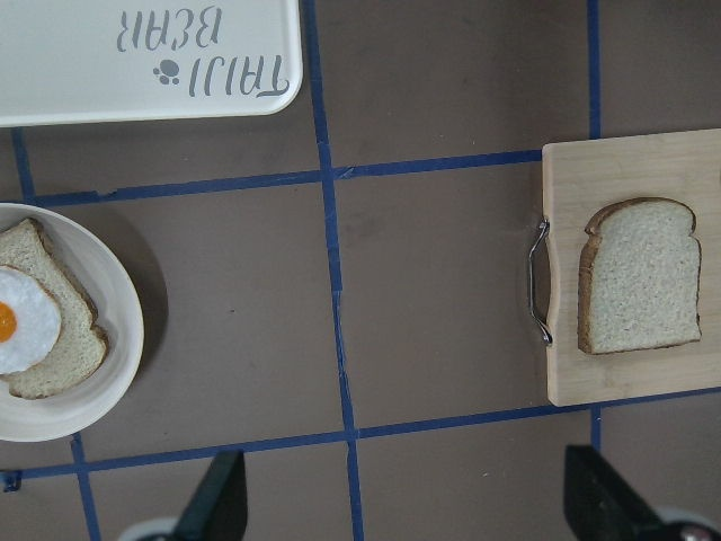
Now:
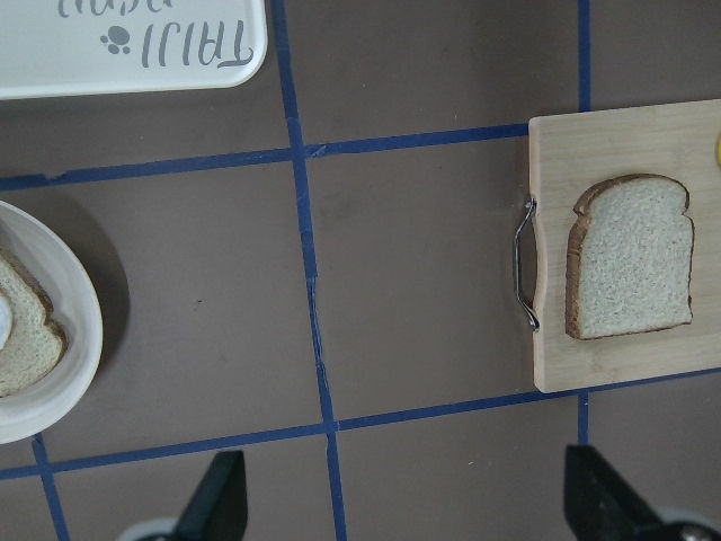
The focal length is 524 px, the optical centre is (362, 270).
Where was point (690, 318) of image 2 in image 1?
[698, 336]
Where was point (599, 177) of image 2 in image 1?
[609, 200]
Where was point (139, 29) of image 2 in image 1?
[187, 63]
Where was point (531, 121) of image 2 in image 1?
[544, 147]
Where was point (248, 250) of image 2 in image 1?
[279, 264]
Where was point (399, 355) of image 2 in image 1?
[418, 366]
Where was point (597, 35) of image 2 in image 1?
[606, 69]
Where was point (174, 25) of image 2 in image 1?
[219, 59]
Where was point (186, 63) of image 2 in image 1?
[228, 93]
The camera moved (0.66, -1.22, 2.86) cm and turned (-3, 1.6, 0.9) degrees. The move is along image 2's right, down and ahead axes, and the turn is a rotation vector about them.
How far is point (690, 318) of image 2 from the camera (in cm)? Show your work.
Same point in image 1: (698, 336)
Lens distortion: small
Without the rotation = (698, 336) rotated by (3, -1.6, -0.9) degrees = (677, 302)
Disparity in y = 302 - 318 = -16 px
Pixels from centre = 302 - 270 = 32 px
Depth = (focal length × move down - pixels from centre × move ahead) / disparity = (524 × (-1.22) - 32 × 2.86) / (-16) = (-639.28 - 91.52) / (-16) = -730.8 / (-16) = 45.7 cm
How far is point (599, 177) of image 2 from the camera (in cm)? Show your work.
Same point in image 1: (609, 200)
Lens distortion: small
Without the rotation = (609, 200) rotated by (3, -1.6, -0.9) degrees = (592, 169)
Disparity in y = 169 - 177 = -8 px, too small to triangulate
Depth ≈ 42.9 cm
